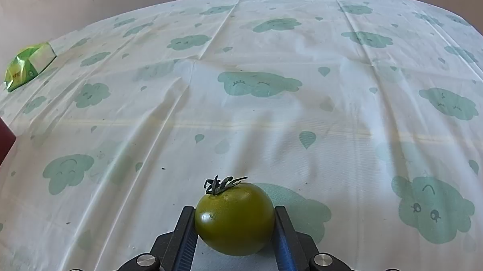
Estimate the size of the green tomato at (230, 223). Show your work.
Physical size ≈ 3.5 cm
Endpoints: (198, 234), (273, 209)
Apparent size = √((273 - 198)² + (234 - 209)²) = 79 px
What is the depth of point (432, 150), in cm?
13.3
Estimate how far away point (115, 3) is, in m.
0.727
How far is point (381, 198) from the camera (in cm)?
12.2
